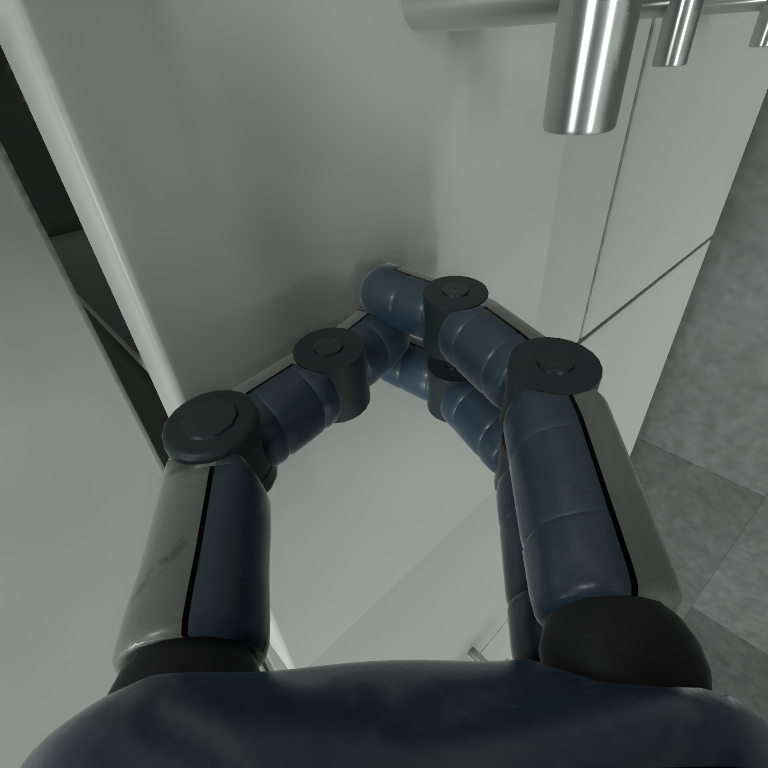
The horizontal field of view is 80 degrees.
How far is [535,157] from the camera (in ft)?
0.46

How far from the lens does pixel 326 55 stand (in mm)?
83

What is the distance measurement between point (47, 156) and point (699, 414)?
0.94 meters

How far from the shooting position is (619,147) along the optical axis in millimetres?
261

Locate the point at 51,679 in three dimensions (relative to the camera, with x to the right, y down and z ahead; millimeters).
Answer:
(-104, 92, 143)

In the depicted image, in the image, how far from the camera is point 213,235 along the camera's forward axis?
0.269 ft

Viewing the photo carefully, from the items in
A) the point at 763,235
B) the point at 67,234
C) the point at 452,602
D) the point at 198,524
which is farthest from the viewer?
the point at 763,235

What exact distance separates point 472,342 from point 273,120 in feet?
0.17

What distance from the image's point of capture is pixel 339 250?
10.3 centimetres

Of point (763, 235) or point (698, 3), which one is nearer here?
point (698, 3)

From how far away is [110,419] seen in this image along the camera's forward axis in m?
0.12

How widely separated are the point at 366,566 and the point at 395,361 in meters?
0.10

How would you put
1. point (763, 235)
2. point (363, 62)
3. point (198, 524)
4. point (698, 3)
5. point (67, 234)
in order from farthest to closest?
point (763, 235), point (67, 234), point (698, 3), point (363, 62), point (198, 524)

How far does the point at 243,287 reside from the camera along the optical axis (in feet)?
0.30

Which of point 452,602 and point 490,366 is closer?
point 490,366

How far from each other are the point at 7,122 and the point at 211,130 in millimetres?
519

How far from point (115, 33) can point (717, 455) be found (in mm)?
918

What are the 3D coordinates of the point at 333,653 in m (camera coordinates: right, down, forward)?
(-0.030, 0.160, 0.272)

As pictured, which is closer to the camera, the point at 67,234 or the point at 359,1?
the point at 359,1

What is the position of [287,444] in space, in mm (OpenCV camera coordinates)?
(-19, 12, 88)

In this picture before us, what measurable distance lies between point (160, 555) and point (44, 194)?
0.56 meters

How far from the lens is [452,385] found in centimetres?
10.4

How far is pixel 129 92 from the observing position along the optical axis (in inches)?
2.57
